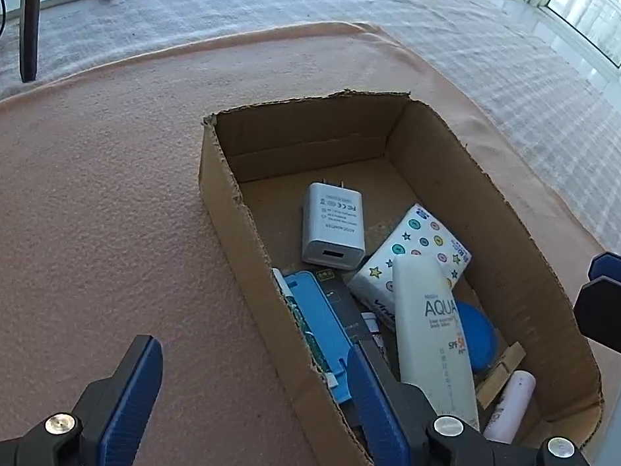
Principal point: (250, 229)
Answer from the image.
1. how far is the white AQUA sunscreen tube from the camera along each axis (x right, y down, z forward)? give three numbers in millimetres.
(89, 49, 184)
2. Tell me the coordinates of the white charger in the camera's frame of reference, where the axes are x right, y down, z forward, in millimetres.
(45, -4, 231)
